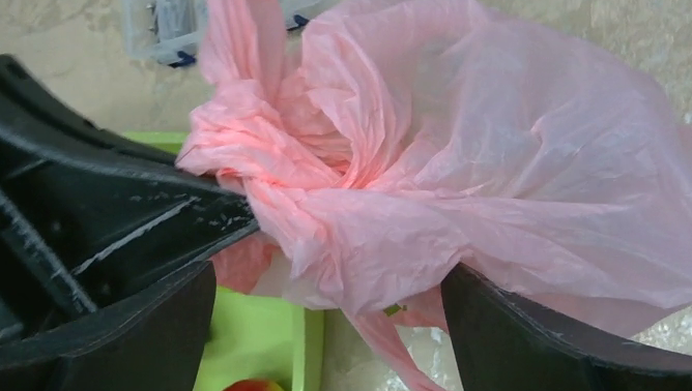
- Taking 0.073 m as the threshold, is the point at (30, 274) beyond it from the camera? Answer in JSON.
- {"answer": true}
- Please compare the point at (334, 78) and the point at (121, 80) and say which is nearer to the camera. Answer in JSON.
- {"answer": "point at (334, 78)"}
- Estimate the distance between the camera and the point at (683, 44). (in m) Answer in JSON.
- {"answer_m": 0.266}
